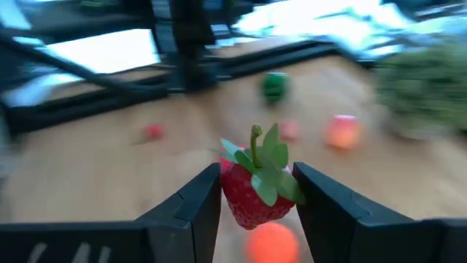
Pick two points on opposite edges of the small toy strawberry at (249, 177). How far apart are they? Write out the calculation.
Physical size ≈ 2.8 cm
Endpoints: (222, 188), (287, 164)
Apparent size = √((287 - 222)² + (188 - 164)²) = 69 px
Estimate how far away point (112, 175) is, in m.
0.376
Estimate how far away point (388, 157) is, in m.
0.370
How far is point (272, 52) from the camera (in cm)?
63.1
